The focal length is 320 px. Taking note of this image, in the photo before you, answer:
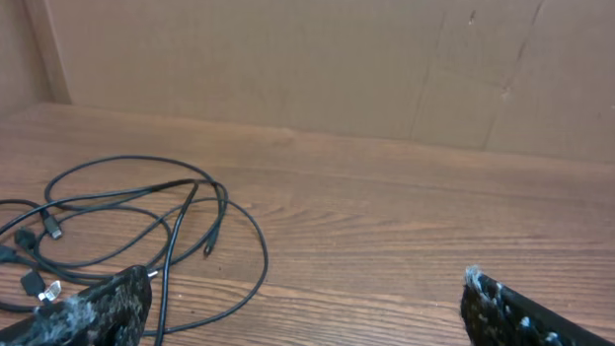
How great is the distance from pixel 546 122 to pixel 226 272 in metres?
0.61

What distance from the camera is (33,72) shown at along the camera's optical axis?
0.61 m

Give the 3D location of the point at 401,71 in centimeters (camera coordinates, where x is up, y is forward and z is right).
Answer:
(17.8, 55.7, 16.4)

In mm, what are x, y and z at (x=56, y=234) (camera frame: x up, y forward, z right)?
(-62, 323, -253)

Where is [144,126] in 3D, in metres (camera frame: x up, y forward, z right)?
(0.083, 0.576, -0.293)

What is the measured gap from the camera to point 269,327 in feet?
0.86

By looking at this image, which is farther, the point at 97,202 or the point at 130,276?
the point at 97,202

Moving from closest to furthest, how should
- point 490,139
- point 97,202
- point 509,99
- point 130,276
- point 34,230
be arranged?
point 130,276 < point 34,230 < point 97,202 < point 509,99 < point 490,139

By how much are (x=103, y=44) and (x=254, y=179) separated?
1.303 ft

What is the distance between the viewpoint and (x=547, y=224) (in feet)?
1.37

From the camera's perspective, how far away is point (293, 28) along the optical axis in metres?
0.54

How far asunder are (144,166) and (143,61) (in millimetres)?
238

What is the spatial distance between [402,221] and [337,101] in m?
0.28

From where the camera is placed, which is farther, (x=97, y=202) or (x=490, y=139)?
(x=490, y=139)

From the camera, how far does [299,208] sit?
0.41 metres

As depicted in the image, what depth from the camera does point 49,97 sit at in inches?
24.84

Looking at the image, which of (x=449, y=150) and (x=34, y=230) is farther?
(x=449, y=150)

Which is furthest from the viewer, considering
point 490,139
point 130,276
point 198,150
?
point 490,139

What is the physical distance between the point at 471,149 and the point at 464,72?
149 millimetres

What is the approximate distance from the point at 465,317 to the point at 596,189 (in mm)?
595

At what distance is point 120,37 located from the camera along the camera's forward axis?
56.6 centimetres

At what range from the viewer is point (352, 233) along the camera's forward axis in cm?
37.3

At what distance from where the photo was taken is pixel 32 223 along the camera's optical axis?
34.0 cm
